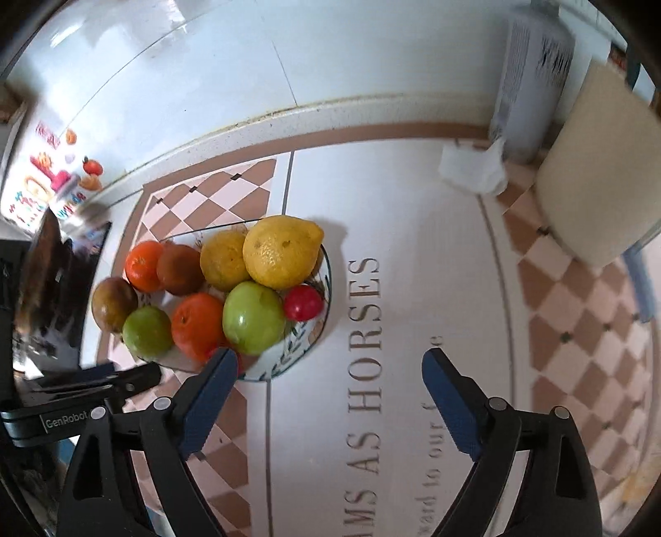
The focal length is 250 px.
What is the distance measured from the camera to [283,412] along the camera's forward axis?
0.207 meters

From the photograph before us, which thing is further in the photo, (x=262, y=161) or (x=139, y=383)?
(x=262, y=161)

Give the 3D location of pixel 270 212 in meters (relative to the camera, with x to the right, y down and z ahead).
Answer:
(-0.069, -0.081, 0.289)

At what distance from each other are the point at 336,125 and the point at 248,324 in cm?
29.4

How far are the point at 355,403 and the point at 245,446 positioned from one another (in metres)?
0.118

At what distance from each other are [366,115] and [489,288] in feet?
0.890

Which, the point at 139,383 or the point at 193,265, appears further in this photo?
the point at 193,265

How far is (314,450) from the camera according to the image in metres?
0.190

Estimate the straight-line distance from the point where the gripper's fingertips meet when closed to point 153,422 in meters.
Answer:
0.092

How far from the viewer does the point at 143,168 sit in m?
0.355

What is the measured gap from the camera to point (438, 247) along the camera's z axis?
0.233 metres

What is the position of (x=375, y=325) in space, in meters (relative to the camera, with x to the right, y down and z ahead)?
(0.041, 0.040, 0.220)

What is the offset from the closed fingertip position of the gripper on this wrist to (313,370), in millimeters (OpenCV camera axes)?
(-14, 43, 87)

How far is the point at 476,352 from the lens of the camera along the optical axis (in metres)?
0.191

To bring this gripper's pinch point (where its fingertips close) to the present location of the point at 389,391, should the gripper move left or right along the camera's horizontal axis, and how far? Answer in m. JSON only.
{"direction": "right", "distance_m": 0.050}

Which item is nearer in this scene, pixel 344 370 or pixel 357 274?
pixel 344 370

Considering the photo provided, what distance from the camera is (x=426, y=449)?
0.562 ft

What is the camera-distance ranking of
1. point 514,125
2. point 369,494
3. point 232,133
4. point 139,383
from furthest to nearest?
point 232,133 → point 514,125 → point 369,494 → point 139,383

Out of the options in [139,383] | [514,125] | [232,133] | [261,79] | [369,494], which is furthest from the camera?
[232,133]

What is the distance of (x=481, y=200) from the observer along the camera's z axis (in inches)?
9.41

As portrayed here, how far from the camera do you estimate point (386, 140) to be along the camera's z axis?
0.296 metres

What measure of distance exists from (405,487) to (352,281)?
0.200 m

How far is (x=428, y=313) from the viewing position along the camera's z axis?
21.3 centimetres

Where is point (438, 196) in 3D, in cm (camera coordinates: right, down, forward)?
(12.1, -9.2, 25.2)

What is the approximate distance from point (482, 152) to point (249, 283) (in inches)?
12.02

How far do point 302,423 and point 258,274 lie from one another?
0.135 m

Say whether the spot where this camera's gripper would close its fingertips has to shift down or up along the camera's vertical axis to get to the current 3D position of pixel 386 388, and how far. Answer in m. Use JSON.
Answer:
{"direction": "down", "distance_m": 0.054}
